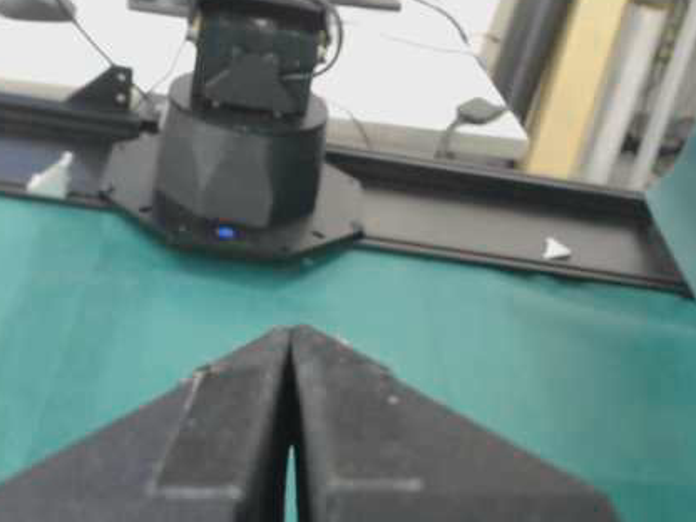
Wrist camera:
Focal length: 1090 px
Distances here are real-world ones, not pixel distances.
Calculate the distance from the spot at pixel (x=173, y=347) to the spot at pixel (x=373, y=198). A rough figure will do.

roughly 12 in

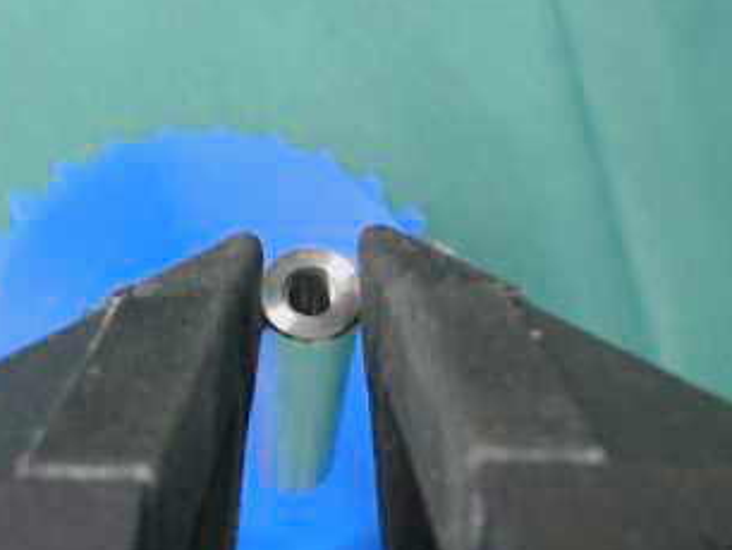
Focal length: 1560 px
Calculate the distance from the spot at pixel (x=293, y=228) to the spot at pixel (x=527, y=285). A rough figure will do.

roughly 2 in

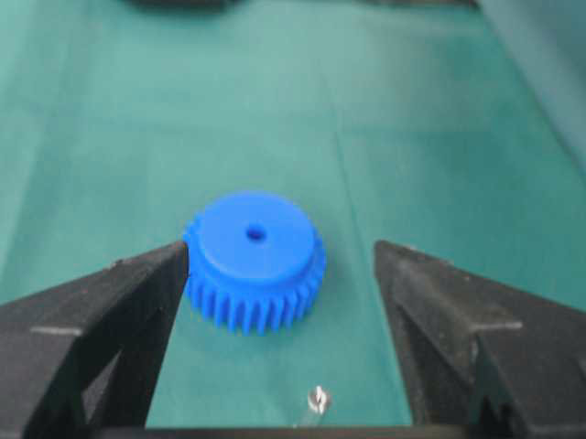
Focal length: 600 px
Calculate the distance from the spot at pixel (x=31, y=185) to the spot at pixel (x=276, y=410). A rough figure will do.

roughly 9 in

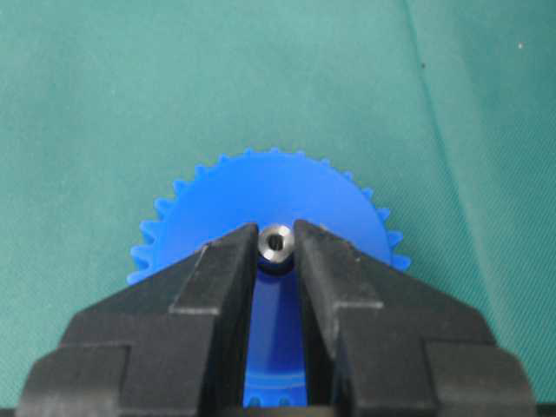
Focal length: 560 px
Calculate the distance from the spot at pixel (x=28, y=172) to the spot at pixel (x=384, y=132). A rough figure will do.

roughly 5 in

